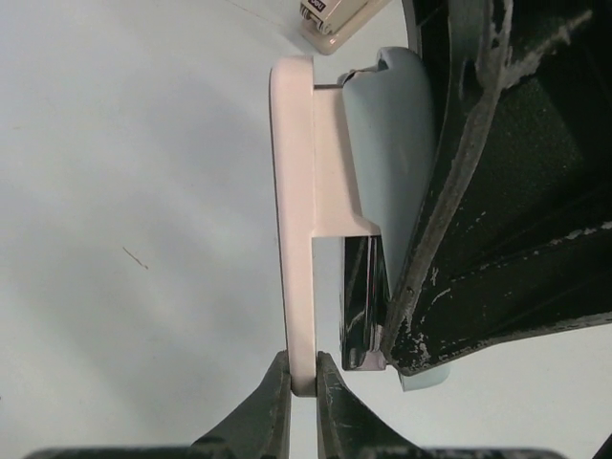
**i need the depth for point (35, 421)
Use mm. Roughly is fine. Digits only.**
273

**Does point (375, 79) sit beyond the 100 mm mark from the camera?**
nope

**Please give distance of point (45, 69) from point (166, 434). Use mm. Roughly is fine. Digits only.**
276

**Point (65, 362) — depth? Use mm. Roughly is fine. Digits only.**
268

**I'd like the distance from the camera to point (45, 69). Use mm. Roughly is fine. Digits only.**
257

